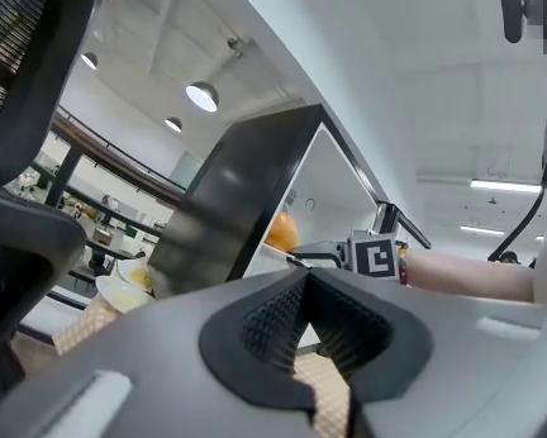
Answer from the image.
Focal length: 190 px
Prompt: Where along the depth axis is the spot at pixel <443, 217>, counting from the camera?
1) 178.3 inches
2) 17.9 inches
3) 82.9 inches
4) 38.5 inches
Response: 1)

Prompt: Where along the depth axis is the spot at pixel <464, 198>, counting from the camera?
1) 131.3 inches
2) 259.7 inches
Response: 1)

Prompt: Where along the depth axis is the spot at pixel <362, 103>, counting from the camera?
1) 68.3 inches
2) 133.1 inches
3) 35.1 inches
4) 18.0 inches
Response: 1)

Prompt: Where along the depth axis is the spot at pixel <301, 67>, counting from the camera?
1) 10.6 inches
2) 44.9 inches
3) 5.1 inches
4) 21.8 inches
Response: 2)

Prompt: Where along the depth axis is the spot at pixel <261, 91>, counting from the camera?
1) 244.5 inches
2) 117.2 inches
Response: 2)

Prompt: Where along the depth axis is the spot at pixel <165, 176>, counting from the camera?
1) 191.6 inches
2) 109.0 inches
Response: 1)

